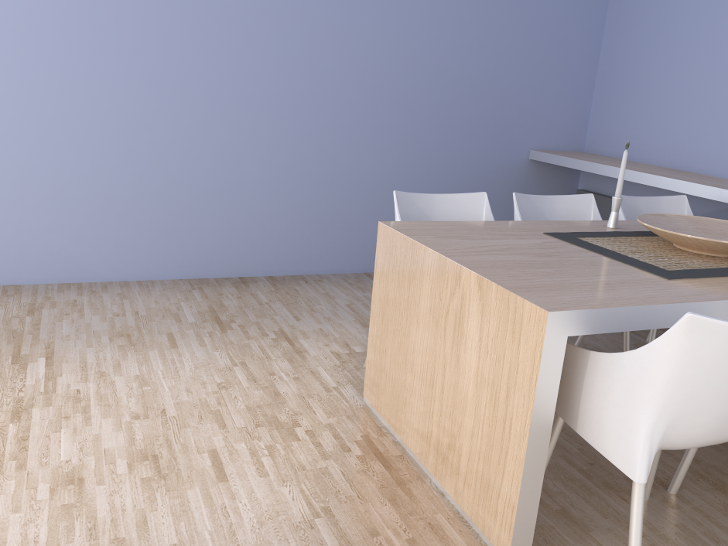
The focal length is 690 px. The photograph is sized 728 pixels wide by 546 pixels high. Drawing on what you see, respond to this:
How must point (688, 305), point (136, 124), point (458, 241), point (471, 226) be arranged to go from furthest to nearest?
point (136, 124) → point (471, 226) → point (458, 241) → point (688, 305)

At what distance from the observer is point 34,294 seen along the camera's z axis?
357 centimetres

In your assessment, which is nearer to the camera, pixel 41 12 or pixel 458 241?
pixel 458 241

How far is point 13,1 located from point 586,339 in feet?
10.9

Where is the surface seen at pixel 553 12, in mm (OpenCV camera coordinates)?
(1236, -1698, 4477)

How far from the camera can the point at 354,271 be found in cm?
445

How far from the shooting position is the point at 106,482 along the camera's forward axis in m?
2.04

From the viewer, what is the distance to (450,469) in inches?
81.8

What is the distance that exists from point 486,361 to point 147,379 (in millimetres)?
1471

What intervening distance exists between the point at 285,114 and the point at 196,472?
2.42 meters

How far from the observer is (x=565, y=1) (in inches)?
177

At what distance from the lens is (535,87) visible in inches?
180

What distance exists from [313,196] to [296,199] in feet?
0.36

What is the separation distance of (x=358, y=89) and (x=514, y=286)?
2607 mm

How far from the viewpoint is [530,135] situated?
15.3 ft

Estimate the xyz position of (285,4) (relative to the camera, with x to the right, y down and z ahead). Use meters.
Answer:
(-0.44, -1.50, 3.81)

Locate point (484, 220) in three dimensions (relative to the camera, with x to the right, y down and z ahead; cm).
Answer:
(51, -23, 293)

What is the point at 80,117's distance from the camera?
3.58 m

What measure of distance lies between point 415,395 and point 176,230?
218 centimetres

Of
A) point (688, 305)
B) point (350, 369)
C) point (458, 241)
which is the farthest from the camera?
point (350, 369)

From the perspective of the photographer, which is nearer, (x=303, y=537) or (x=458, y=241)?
(x=303, y=537)

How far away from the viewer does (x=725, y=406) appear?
5.12 ft

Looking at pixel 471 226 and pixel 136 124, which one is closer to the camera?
pixel 471 226
